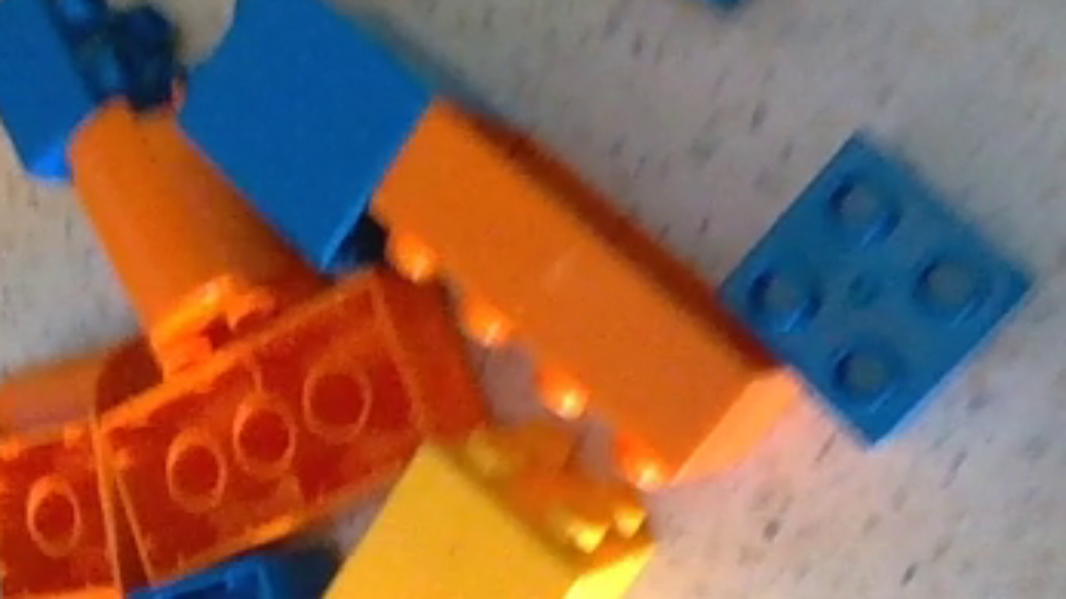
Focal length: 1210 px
Based on the photo, is the square blue brick seen at [870, 284] too wide to grip with fingers that open to 50 mm? True or false?
Answer:
false
Up or down: where is the long orange brick seen at [259, 434] in the image relative to the square blue brick seen at [870, 284]?
Answer:
down
Relative to the tilted yellow brick seen at [480, 591], which way is the square blue brick seen at [870, 284] in the photo: right or left?
Answer:
right
In comparison with the long orange brick seen at [259, 434], is the square blue brick seen at [870, 284] positioned left or right in the photo?
Answer:
right
I need the image direction: is the square blue brick seen at [870, 284] up or down from the tilted yellow brick seen at [480, 591] in this shot?
Answer:
up
